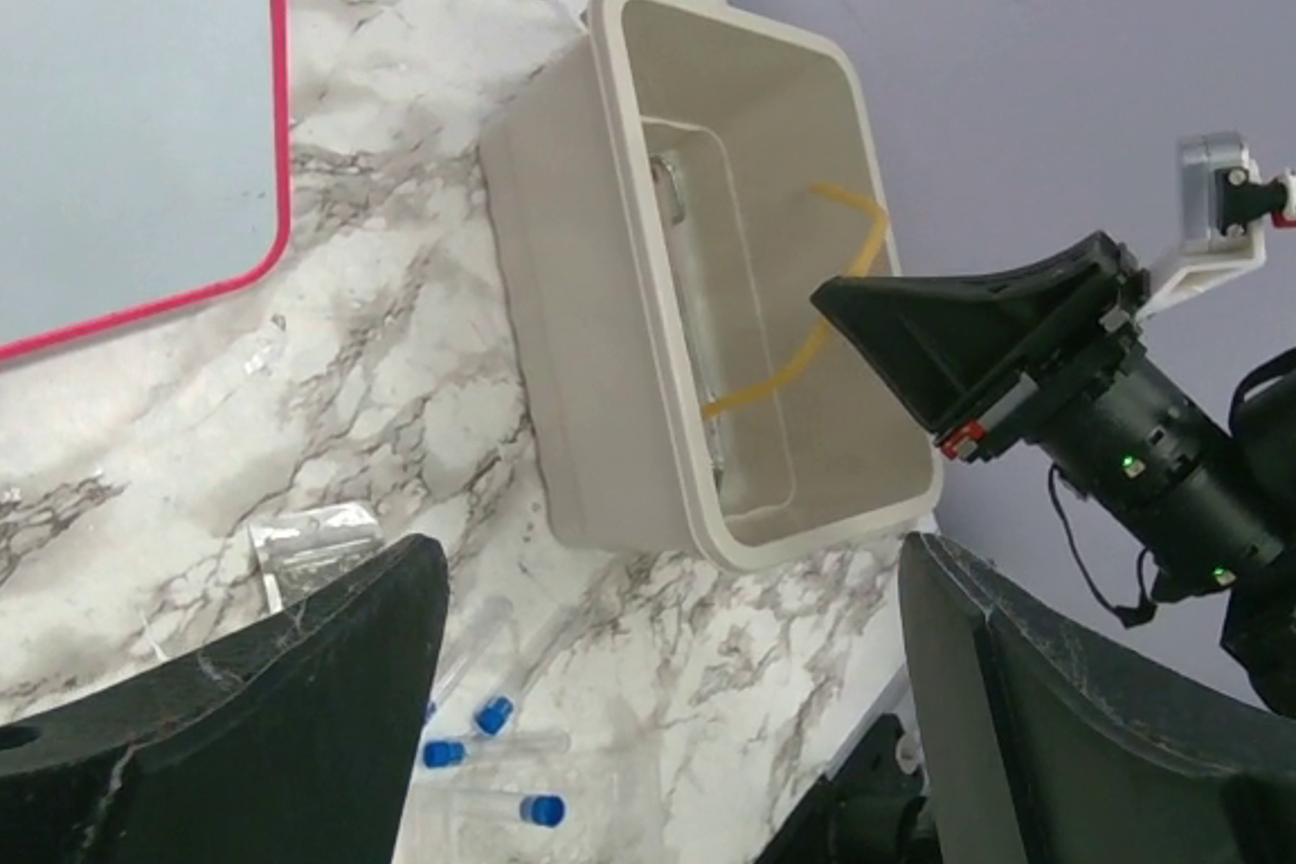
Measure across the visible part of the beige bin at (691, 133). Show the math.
Actual size ~ 22.4 cm
Edges: (511, 311), (867, 235)
Size in the image = sqrt((867 - 511)**2 + (311 - 235)**2) = 364 px
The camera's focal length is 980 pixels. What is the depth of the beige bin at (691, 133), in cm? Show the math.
Distance from the camera = focal length * actual size / size in the image = 980 * 22.4 / 364 = 60.3 cm
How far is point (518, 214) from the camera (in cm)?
53.3
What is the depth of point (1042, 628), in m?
0.10
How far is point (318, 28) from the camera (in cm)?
49.9
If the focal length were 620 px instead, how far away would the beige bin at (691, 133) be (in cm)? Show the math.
Distance from the camera = focal length * actual size / size in the image = 620 * 22.4 / 364 = 38.2 cm
